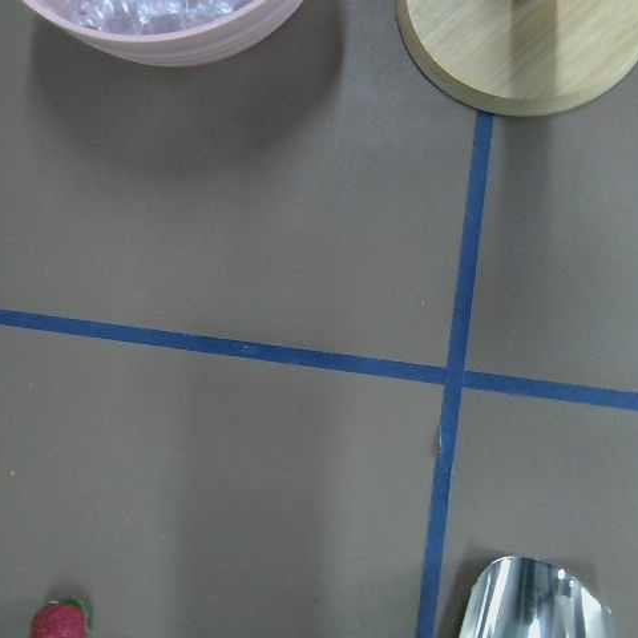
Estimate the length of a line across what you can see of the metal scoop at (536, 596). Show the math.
Real size ~ 6.6 cm
Edge pixels: (469, 596), (596, 596)
Size in pixels = 596 - 469 = 127 px
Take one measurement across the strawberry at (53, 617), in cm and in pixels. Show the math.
Real size ~ 3.2 cm
Edge pixels: (33, 617), (91, 617)
Size in pixels = 91 - 33 = 58 px
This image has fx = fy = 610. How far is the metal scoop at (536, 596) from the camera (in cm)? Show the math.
Distance = focal length * real size / size in pixels = 610 * 6.6 / 127 = 31.7 cm
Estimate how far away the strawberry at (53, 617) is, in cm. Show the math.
Distance = focal length * real size / size in pixels = 610 * 3.2 / 58 = 33.7 cm
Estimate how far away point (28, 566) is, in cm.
37.9
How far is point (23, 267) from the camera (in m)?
0.395
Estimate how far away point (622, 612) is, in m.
0.336
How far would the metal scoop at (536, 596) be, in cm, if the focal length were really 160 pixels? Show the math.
Distance = focal length * real size / size in pixels = 160 * 6.6 / 127 = 8.3 cm
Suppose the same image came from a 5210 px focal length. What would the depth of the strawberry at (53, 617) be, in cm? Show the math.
Distance = focal length * real size / size in pixels = 5210 * 3.2 / 58 = 287.4 cm
